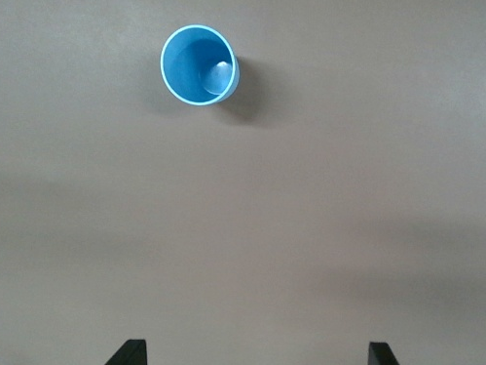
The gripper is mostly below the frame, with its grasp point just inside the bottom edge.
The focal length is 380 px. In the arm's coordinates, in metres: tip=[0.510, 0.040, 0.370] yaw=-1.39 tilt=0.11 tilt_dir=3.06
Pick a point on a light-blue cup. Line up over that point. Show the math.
Light-blue cup: pixel (200, 68)
Spot straight below the gripper: (282, 196)
Error right in the picture: about -0.103 m
Error up in the picture: about 0.169 m
Picture right, in the arm's axes = (cos(yaw), sin(yaw)) = (cos(-1.39), sin(-1.39)) = (0.180, -0.984)
Picture up, in the arm's axes = (-sin(yaw), cos(yaw)) = (0.984, 0.180)
Move = error right * picture right + error up * picture up = -0.103 * (0.180, -0.984) + 0.169 * (0.984, 0.180) = (0.148, 0.132) m
New position = tip + move = (0.510, 0.040) + (0.148, 0.132) = (0.658, 0.172) m
Length of the move = sqrt(0.148^2 + 0.132^2) = 0.198 m
Lined up already (within 0.02 m)? 0.198 >= 0.02, so no
